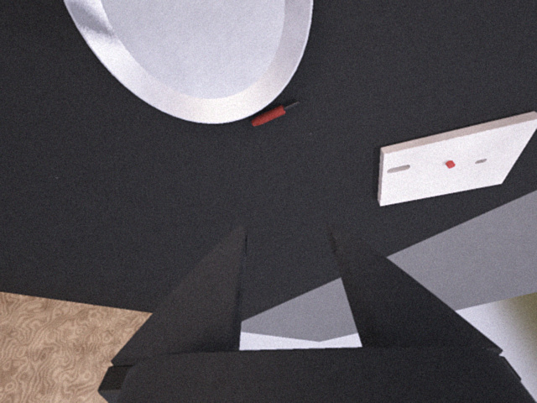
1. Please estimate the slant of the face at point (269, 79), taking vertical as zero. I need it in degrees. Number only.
57
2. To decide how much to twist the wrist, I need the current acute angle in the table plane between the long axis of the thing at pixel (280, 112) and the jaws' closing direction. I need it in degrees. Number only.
26
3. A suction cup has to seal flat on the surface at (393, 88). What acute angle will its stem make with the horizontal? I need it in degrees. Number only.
90
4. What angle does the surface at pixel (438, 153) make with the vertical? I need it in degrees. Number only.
90
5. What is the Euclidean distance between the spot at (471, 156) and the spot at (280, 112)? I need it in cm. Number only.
25.1
